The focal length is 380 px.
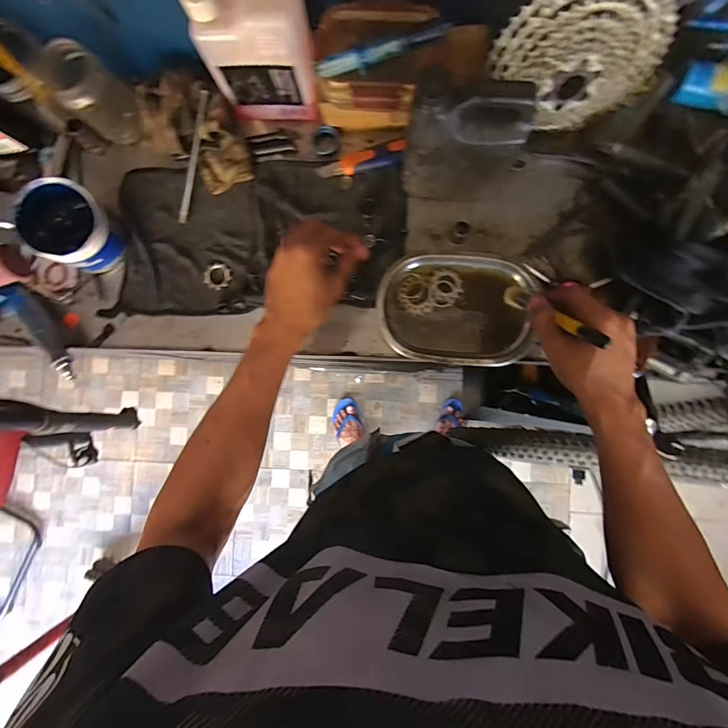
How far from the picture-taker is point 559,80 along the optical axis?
1.431 feet

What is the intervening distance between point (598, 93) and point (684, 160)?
169 mm

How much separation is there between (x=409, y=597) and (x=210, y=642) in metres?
0.116

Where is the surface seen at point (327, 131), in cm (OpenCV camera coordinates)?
(-5.3, -33.6, 55.5)

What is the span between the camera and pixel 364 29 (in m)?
0.439

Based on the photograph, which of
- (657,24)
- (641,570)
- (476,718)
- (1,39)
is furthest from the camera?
(1,39)

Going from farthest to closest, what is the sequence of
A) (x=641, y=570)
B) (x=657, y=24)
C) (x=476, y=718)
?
(x=657, y=24) > (x=641, y=570) > (x=476, y=718)

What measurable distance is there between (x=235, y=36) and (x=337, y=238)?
0.254 metres

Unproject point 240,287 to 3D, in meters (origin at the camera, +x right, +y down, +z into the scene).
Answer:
(-0.181, -0.112, 0.562)

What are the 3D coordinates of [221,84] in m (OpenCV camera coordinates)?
(-0.184, -0.360, 0.495)

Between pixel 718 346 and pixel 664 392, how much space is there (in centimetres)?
87.0

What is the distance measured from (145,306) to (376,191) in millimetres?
385

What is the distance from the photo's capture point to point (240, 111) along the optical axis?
1.762ft

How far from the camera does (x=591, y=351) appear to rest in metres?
0.376

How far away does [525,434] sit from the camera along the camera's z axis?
77.6 centimetres

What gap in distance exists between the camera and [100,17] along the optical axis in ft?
1.565

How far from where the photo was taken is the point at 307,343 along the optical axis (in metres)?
0.558

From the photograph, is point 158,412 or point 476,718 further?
point 158,412

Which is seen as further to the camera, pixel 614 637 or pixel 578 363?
pixel 578 363

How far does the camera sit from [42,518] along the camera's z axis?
145.4 cm

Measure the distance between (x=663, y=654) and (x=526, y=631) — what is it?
0.072m

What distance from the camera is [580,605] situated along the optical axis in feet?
0.750

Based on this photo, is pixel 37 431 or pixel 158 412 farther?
pixel 158 412
